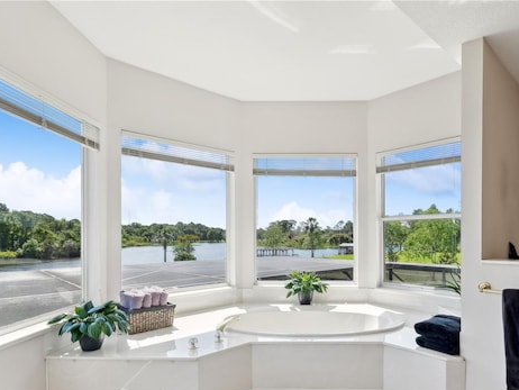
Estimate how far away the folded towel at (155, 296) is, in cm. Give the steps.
Edges: (145, 294), (168, 294)
Real span ≈ 19.0 cm
Span in pixels = 168 − 145 = 23 px
Focal length ≈ 340 px
Distance from the camera = focal length × real span ÷ span in pixels = 340 × 19.0 ÷ 23 = 280.9 cm
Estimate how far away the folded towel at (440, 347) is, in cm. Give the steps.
Edges: (415, 341), (459, 349)
Real span ≈ 28.4 cm
Span in pixels = √((459 − 415)² + (349 − 341)²) = 45 px
Distance from the camera = focal length × real span ÷ span in pixels = 340 × 28.4 ÷ 45 = 214.6 cm
